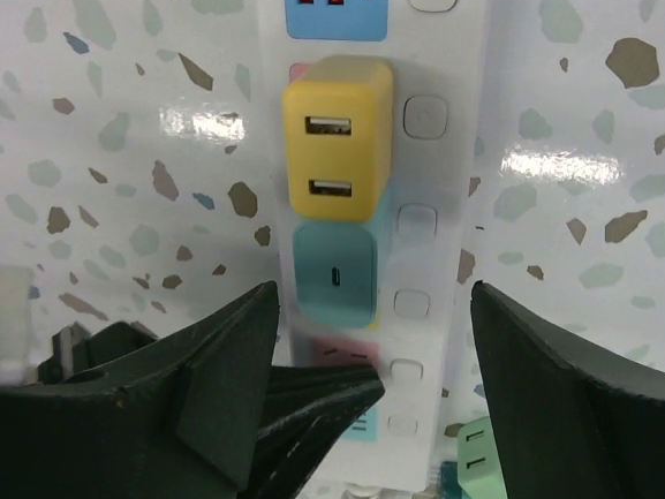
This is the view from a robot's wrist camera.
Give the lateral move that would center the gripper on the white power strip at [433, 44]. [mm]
Estimate: 20 mm right.
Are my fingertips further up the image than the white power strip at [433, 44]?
No.
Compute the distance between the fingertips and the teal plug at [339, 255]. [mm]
Something like 18 mm.
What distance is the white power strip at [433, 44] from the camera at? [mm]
Approximately 149 mm.
